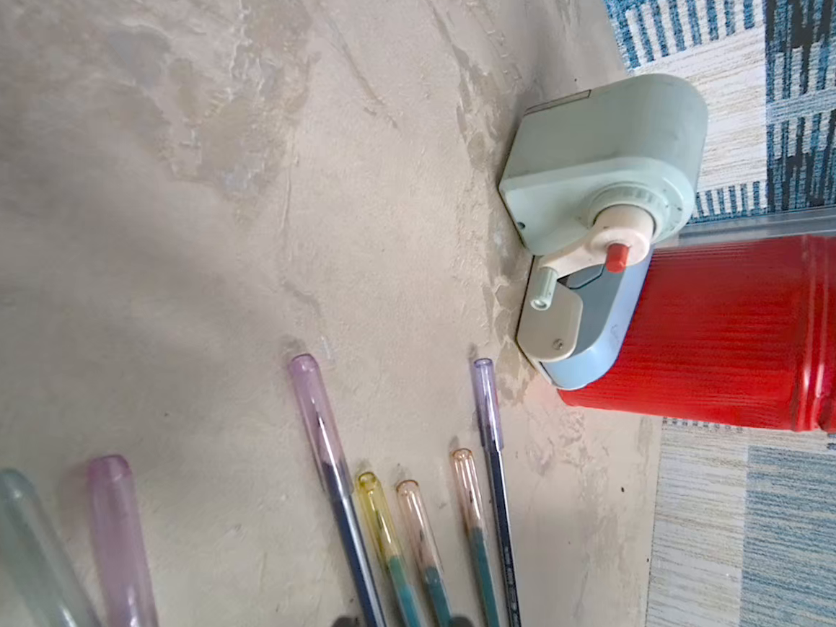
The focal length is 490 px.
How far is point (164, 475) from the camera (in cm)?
12.0
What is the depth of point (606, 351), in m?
0.259
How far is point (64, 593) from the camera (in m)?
0.103
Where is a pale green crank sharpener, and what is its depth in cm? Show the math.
Pixel: (597, 185)
Endpoints: (499, 192), (657, 246)
Size in pixels = sqrt((657 - 499)^2 + (246 - 192)^2) = 167 px
Physical size: about 7.9 cm
Depth = focal length * physical size / size in pixels = 490 * 7.9 / 167 = 23.2 cm
